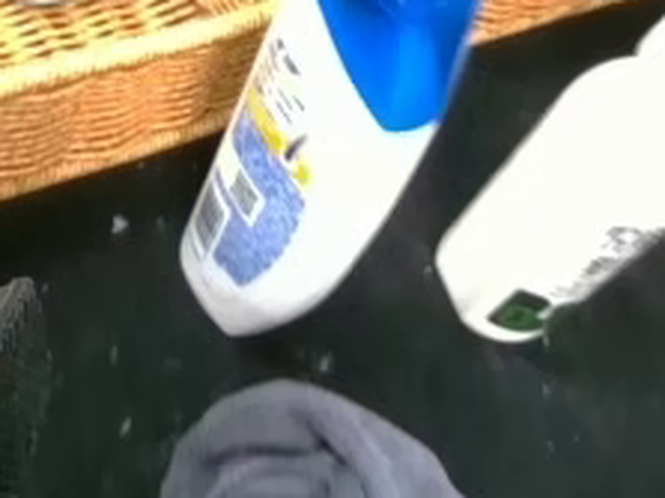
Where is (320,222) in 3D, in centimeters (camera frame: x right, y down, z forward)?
(-0.3, -0.7, 27.7)

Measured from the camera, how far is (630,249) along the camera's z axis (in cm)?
32.8

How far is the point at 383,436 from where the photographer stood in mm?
283

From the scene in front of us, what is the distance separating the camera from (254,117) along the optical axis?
0.916 ft

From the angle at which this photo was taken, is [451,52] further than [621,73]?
No

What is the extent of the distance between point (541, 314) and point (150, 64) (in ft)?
0.555

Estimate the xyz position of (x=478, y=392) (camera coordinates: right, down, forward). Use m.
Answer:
(0.057, 0.056, 0.372)

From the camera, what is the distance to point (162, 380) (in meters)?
0.328

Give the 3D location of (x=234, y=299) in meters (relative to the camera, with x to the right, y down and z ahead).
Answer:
(-0.034, 0.018, 0.330)

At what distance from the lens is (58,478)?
0.299 meters

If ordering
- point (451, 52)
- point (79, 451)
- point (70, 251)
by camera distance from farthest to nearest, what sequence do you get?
point (70, 251)
point (79, 451)
point (451, 52)

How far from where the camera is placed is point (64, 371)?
318mm

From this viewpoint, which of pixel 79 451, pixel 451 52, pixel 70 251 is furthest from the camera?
pixel 70 251

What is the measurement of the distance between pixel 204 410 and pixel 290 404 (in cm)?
5.3

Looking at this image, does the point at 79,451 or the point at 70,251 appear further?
the point at 70,251

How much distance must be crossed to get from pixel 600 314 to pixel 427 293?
8.3cm

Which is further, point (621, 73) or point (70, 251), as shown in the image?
point (70, 251)

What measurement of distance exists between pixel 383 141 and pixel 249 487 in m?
0.105

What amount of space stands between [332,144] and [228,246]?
0.074 m

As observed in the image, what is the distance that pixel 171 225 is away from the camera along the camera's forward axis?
361mm

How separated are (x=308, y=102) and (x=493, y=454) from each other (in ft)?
0.557

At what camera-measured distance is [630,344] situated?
41.3 centimetres

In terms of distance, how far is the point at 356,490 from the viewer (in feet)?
0.899
